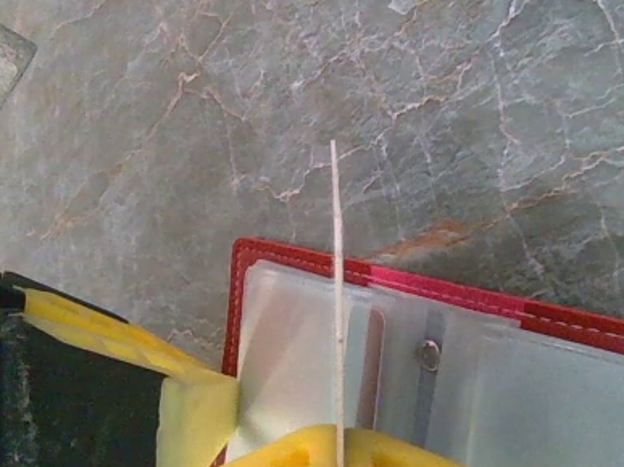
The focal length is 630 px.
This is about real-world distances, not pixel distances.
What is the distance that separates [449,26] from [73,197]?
0.219 meters

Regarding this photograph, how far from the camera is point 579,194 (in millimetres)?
116

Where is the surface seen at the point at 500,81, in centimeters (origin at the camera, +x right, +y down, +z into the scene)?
(4.0, -3.2, 13.0)

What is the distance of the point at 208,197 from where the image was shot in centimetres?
21.4

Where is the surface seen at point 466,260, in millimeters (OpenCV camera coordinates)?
(34, 6, 135)

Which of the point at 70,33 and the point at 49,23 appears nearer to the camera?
the point at 70,33

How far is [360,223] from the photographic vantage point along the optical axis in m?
0.159

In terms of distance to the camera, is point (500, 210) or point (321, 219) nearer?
point (500, 210)

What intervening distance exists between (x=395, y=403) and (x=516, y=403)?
0.100 feet

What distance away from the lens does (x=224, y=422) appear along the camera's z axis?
0.571 ft

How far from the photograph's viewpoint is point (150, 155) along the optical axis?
0.808ft

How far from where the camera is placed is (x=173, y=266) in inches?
9.06

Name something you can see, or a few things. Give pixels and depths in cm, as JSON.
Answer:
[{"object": "card holder", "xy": [291, 264], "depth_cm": 17.8}]

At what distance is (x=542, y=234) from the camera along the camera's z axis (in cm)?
12.2

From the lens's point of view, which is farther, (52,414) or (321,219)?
(321,219)

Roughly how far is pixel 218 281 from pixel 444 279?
91mm

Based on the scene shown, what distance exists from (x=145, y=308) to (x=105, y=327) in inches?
2.37

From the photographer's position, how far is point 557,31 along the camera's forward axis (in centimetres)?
12.0
